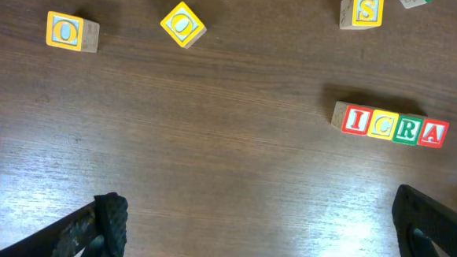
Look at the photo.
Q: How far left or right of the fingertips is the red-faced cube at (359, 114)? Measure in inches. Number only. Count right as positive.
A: +4.5
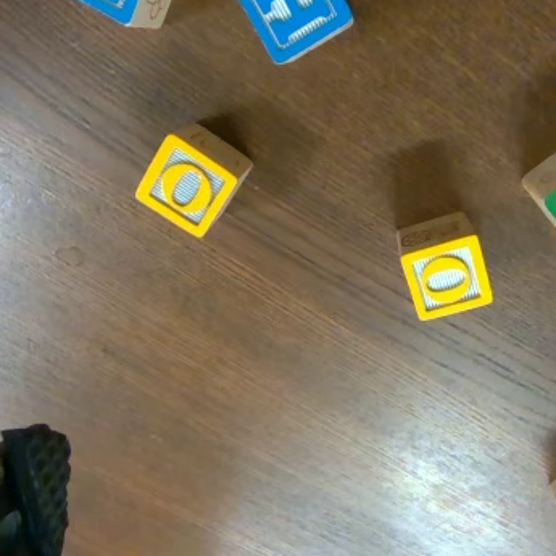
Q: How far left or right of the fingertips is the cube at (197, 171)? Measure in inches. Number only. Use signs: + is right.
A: -1.8
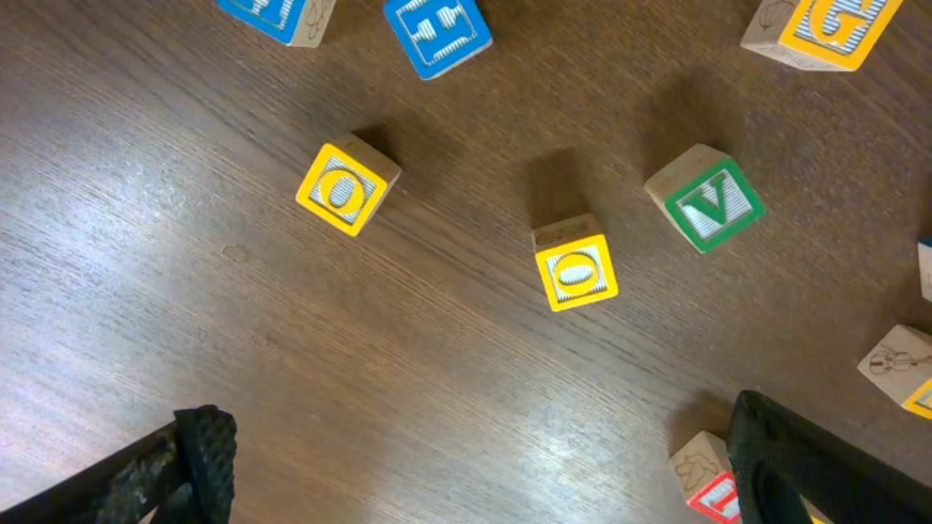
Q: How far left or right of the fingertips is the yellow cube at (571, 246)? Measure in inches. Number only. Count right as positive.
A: +1.8
